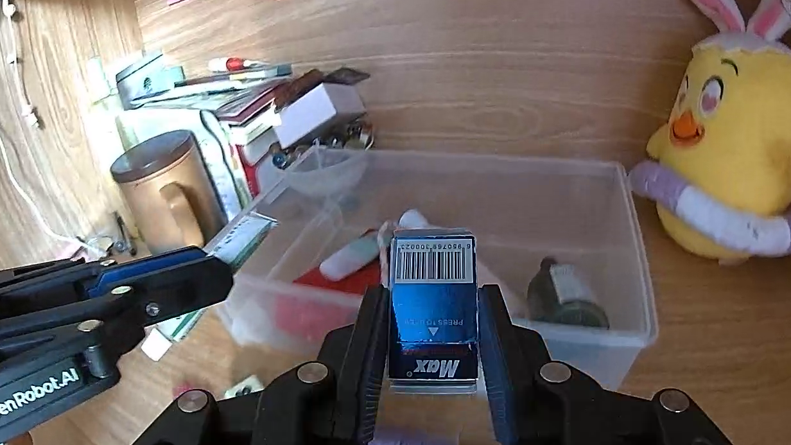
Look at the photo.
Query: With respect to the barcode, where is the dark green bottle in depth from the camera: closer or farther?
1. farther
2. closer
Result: 1. farther
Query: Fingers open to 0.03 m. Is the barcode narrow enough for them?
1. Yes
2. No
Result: 1. Yes
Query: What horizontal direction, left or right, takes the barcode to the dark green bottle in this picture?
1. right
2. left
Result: 1. right
